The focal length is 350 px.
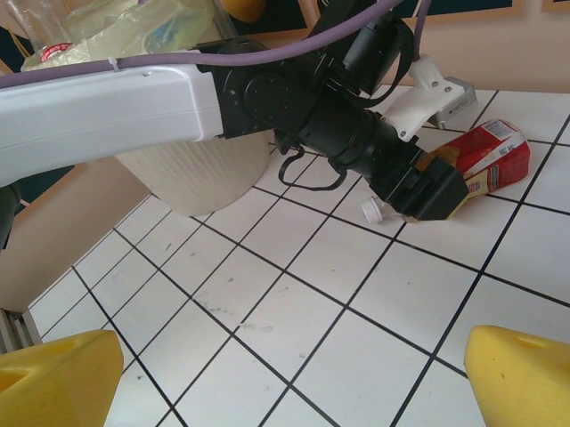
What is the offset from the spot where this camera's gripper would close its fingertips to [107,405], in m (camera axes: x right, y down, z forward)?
(-0.046, 0.012, -0.007)

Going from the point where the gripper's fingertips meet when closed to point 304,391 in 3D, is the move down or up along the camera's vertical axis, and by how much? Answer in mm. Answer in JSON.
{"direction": "down", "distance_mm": 138}

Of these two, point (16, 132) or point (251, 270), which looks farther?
point (251, 270)

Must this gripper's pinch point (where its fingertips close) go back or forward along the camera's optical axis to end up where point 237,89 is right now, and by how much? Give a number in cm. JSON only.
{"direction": "forward", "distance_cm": 15.2}

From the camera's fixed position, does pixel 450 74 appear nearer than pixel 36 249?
Yes

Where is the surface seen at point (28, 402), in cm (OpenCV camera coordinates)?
(-4.5, 3.3, 6.2)

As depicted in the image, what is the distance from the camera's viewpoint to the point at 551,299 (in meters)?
0.311

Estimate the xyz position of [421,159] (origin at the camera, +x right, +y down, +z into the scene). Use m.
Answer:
(0.131, -0.055, 0.335)

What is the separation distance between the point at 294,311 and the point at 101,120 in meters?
0.281

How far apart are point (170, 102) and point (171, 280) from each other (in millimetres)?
347

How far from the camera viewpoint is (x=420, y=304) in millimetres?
355

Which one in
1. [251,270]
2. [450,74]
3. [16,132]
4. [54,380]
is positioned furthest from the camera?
[450,74]

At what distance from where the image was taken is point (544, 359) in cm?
6.9

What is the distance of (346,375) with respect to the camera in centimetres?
33.8

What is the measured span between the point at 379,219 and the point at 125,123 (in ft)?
0.935

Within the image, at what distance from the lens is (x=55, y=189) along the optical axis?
67.3 centimetres

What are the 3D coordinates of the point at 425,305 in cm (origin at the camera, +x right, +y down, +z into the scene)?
(14.1, 8.9, 35.2)

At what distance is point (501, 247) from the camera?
36.0cm

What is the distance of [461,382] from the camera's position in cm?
29.7

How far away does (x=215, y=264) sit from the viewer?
51.0 cm

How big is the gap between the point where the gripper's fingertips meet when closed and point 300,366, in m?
0.295

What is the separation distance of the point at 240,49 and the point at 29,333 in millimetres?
615

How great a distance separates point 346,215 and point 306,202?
7.2 cm

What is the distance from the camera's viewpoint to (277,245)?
487mm

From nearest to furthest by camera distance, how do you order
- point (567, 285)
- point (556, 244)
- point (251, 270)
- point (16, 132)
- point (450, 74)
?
point (16, 132) < point (567, 285) < point (556, 244) < point (251, 270) < point (450, 74)

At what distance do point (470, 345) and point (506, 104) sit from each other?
513 millimetres

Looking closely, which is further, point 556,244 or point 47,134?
point 556,244
